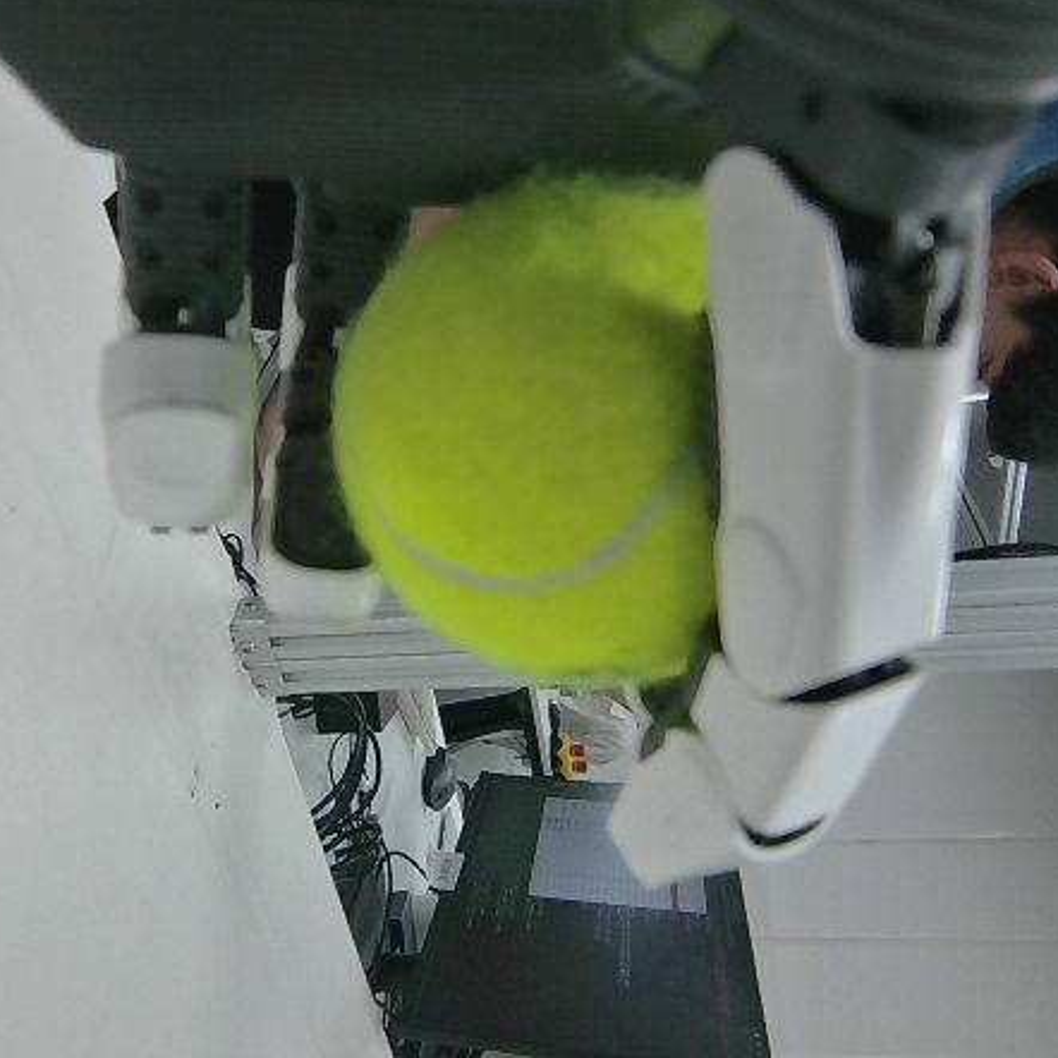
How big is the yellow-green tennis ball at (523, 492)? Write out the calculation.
True size ≈ 5.1 cm
Endpoints: (515, 188), (529, 674)
Size in the image = √((529 − 515)² + (674 − 188)²) = 486 px
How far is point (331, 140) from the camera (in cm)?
9.6
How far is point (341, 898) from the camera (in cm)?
91.6
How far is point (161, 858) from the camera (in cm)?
59.1
